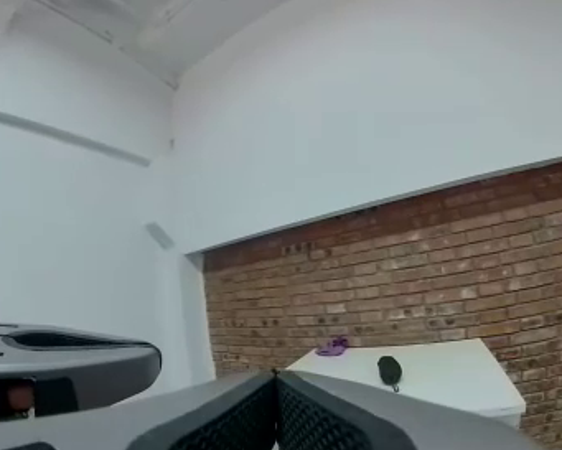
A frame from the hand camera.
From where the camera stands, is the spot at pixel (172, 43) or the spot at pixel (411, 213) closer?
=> spot at pixel (411, 213)
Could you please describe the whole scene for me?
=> The view tilts up into a tall room with plain white walls and ceiling, with a section of exposed brick on the right. A white table-like surface in front of the bricks holds a dark oval object and a small purple item. Grey and black gripper parts fill the bottom edge, and a rounded grey piece of equipment sticks in from the left.
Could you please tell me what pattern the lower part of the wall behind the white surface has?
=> Rows of reddish-brown bricks
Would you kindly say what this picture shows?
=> It shows a room with white upper walls and exposed brick below, where a white surface holds a small black object and a purple object, seen past gripper parts at the bottom edge.
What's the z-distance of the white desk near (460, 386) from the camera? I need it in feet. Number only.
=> 1.7
